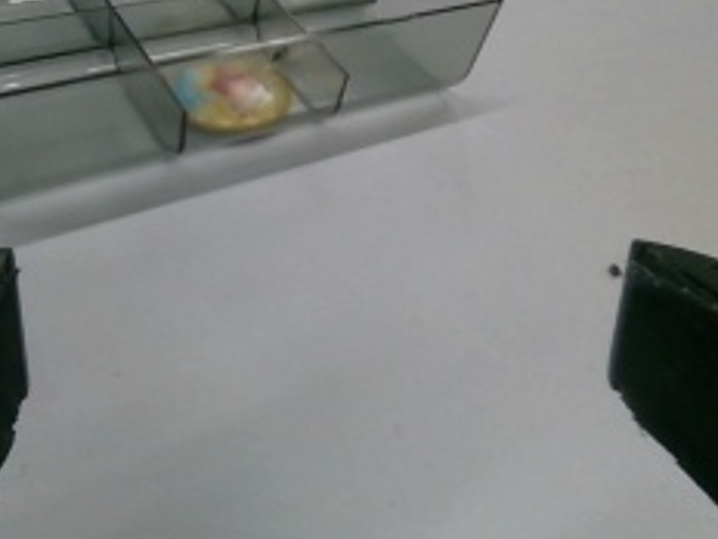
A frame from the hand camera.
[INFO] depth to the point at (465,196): 9 inches
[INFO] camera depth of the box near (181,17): 10 inches
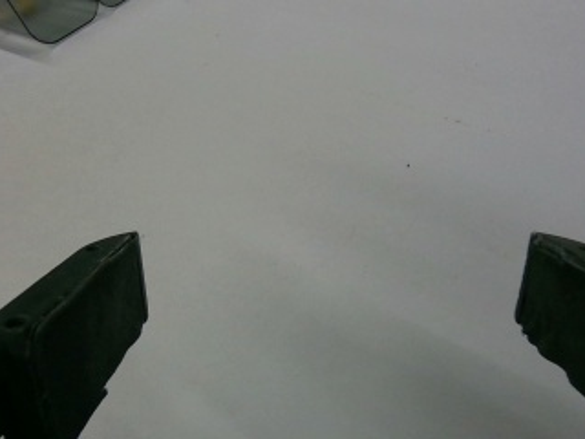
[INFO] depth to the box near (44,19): 12 inches
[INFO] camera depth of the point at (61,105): 9 inches
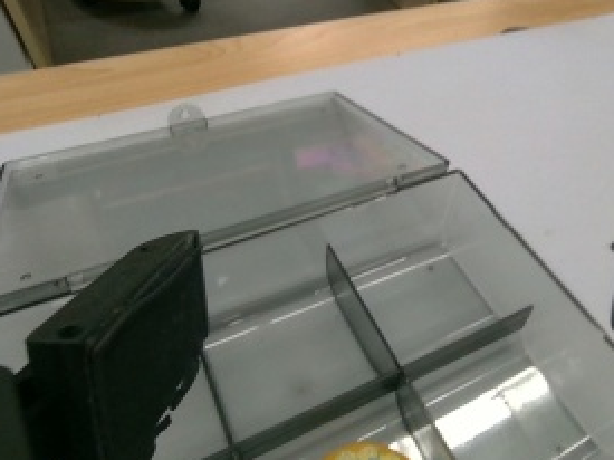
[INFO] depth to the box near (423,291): 8 inches
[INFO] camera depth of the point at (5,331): 6 inches
